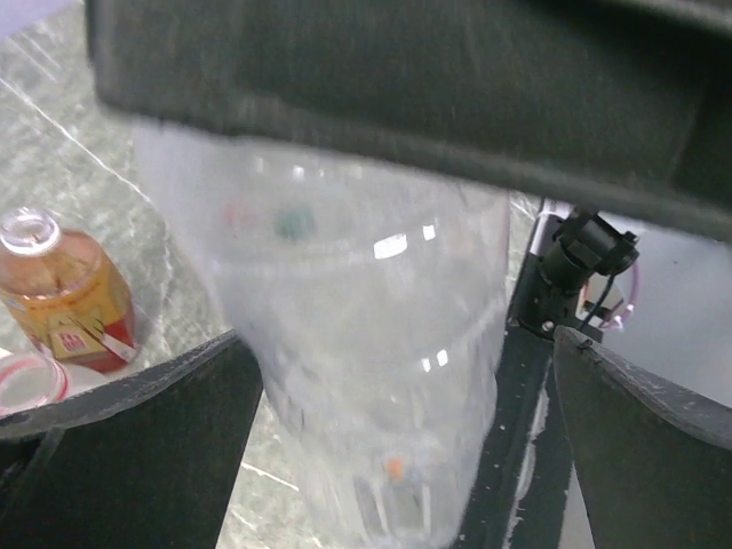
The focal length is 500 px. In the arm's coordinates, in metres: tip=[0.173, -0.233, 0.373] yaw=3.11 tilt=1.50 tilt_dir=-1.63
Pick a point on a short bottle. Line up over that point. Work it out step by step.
Short bottle: pixel (52, 271)
Spot straight below the gripper: (310, 520)
Offset right in the picture: about -0.204 m
Offset up in the picture: about 0.121 m
Picture right, in the arm's axes = (cos(yaw), sin(yaw)) = (cos(3.11), sin(3.11)) = (-1.000, 0.032)
Picture up, in the arm's axes = (-sin(yaw), cos(yaw)) = (-0.032, -1.000)
Move = offset right * picture right + offset up * picture up = -0.204 * (-1.000, 0.032) + 0.121 * (-0.032, -1.000) = (0.200, -0.128) m
Goal = tip + move = (0.173, -0.233) + (0.200, -0.128) = (0.373, -0.361) m
Length of the move = sqrt(0.200^2 + (-0.128)^2) = 0.237 m
Lined up already (within 0.02 m)? 0.237 >= 0.02, so no
